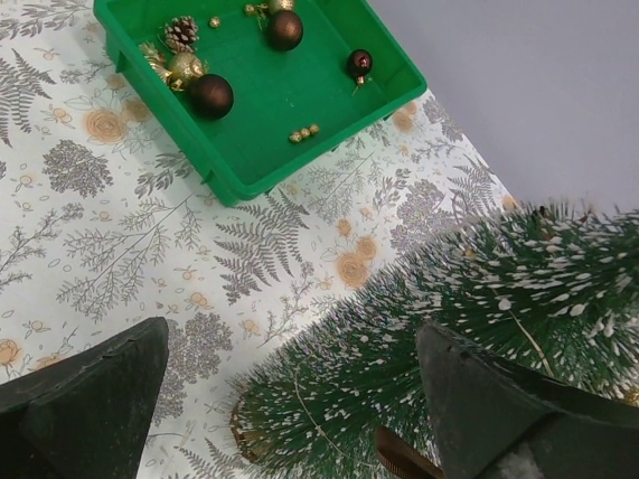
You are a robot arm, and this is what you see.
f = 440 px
**How far must I translate sideways so my jaws align with the brown bow (centimetres)?**
4.4 centimetres right

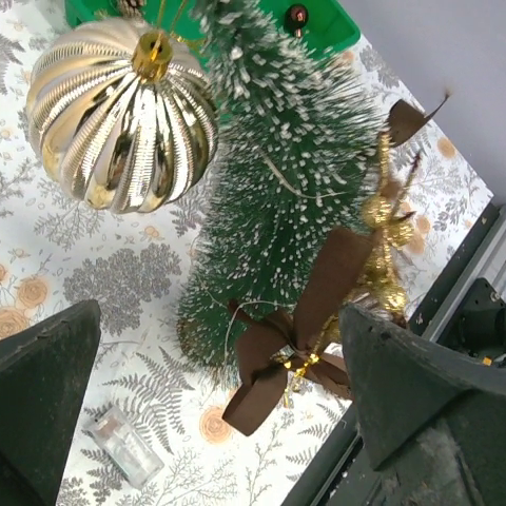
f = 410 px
**How far must I translate sideways so my jaws align with the tree (centimetres)?**
3.0 centimetres right

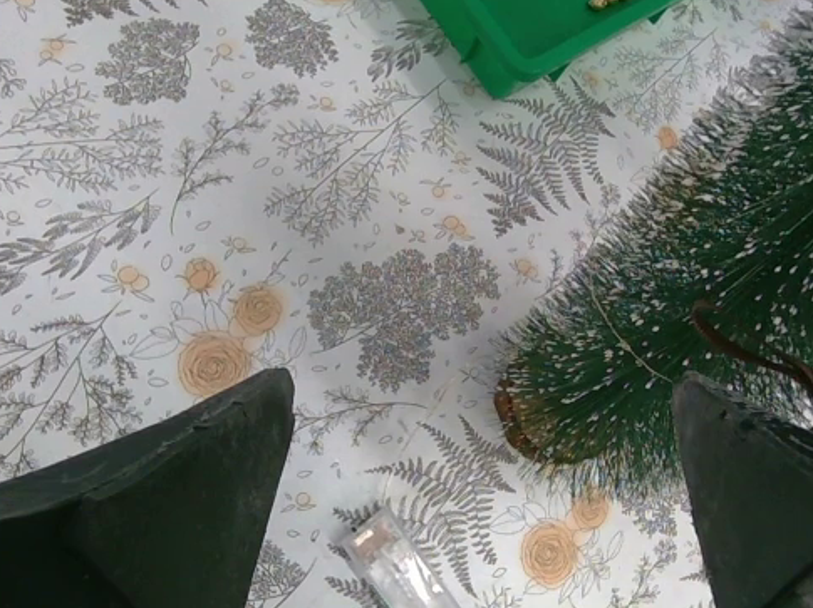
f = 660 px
**How far must I translate sideways so my jaws align with the green tray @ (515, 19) (centimetres)?**
2.2 centimetres right

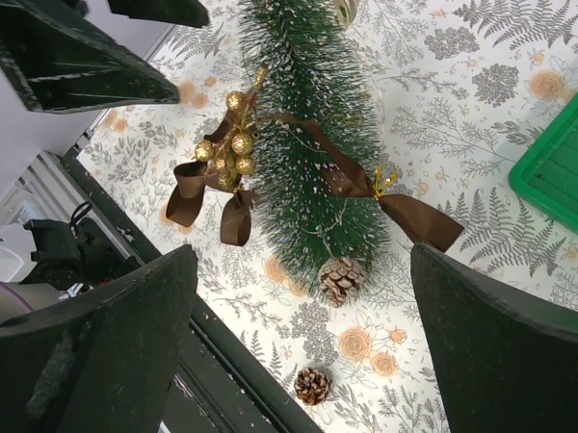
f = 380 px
**How far must I translate sideways so my jaws align with the green tray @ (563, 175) (centimetres)?**
31.1 centimetres right

